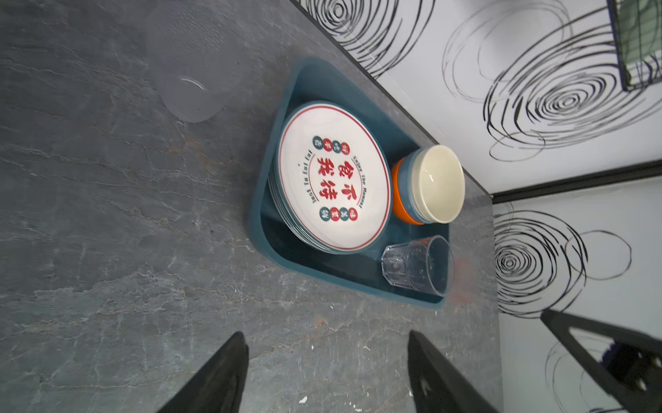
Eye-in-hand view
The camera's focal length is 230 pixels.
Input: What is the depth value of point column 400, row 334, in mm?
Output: 406 mm
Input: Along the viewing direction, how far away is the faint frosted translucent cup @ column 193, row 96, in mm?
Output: 261 mm
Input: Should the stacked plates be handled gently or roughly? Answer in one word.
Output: Gently
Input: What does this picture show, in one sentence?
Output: It shows a robot gripper's view of a teal bin of tableware on a dark grey surface.
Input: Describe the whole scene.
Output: A teal bin on a dark grey, marbled surface holds a stack of plates, some nested bowls and a clear tumbler. Behind it is a white surface with black looping scribbles, and two dark gripper fingers show at the bottom edge.
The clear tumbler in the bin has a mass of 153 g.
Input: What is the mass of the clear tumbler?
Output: The clear tumbler has a mass of 153 g.
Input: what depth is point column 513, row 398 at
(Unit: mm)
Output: 627 mm
